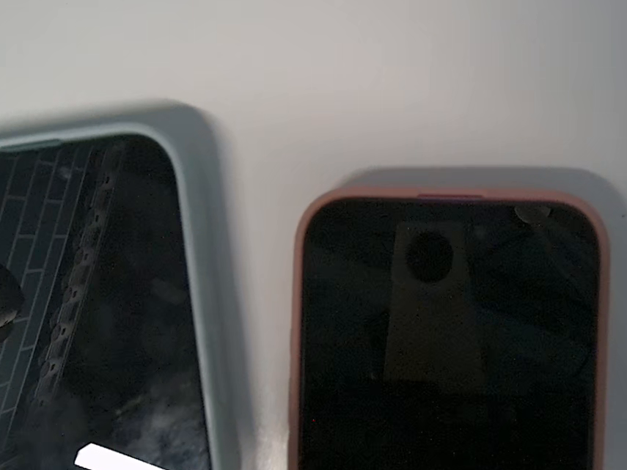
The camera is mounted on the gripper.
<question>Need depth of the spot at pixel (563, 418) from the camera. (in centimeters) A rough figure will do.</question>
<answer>11 cm</answer>
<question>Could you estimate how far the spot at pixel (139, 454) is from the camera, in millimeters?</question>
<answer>129 mm</answer>
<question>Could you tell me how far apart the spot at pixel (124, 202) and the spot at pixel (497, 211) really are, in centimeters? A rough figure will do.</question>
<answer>9 cm</answer>
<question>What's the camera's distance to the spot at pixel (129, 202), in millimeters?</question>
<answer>133 mm</answer>
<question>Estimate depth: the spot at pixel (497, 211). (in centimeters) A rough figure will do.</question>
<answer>11 cm</answer>
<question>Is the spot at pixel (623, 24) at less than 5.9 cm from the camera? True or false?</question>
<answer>false</answer>
